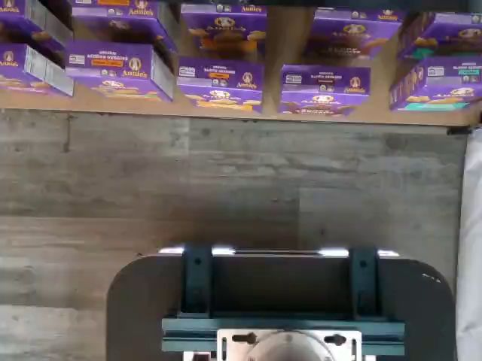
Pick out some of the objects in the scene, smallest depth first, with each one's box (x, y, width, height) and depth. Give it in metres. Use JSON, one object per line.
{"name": "purple snack box", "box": [390, 56, 92, 55], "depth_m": 0.721}
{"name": "purple snack box", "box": [279, 65, 92, 51], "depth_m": 0.723}
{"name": "purple snack box", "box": [177, 57, 87, 55], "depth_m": 0.724}
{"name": "purple snack box", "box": [66, 41, 109, 61], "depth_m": 0.724}
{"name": "purple snack box", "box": [0, 44, 74, 52], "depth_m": 0.732}
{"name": "purple snack box", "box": [72, 0, 106, 52], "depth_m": 0.744}
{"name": "purple snack box", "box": [0, 0, 72, 61], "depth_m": 0.758}
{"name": "purple snack box", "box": [306, 8, 98, 49], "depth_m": 0.768}
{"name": "purple snack box", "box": [398, 12, 84, 47], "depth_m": 0.770}
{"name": "purple snack box", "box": [181, 4, 86, 49], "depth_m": 0.786}

